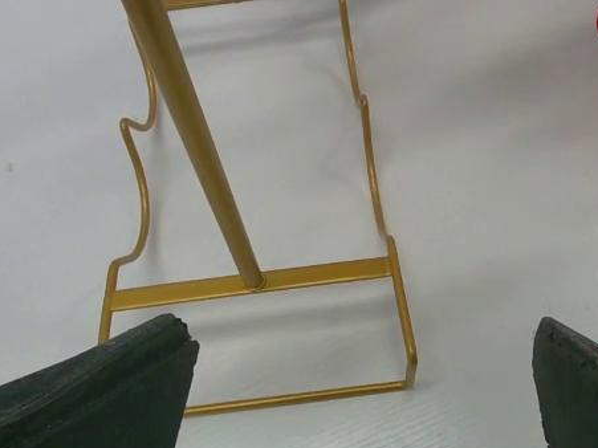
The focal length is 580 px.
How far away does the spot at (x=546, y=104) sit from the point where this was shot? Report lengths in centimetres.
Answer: 39.7
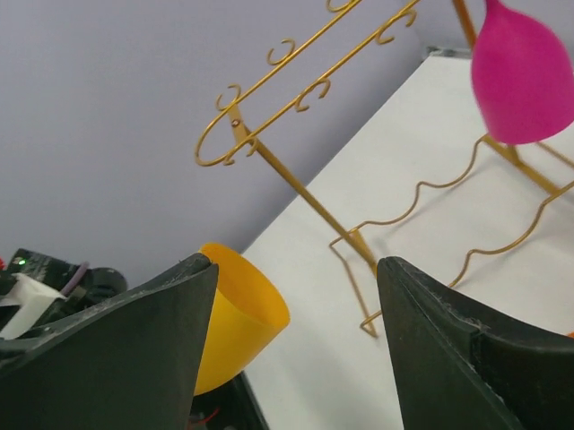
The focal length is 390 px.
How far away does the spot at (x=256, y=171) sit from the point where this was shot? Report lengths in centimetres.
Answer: 83.2
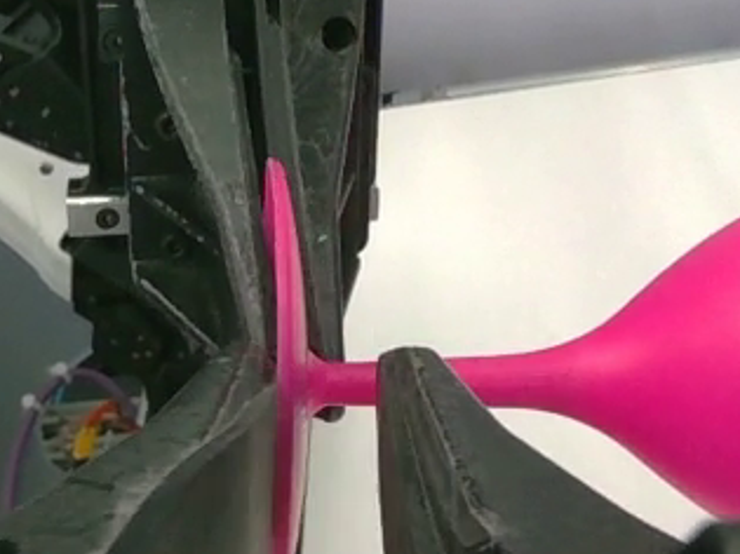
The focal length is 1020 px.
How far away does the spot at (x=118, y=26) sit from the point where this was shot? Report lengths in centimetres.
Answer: 22.6
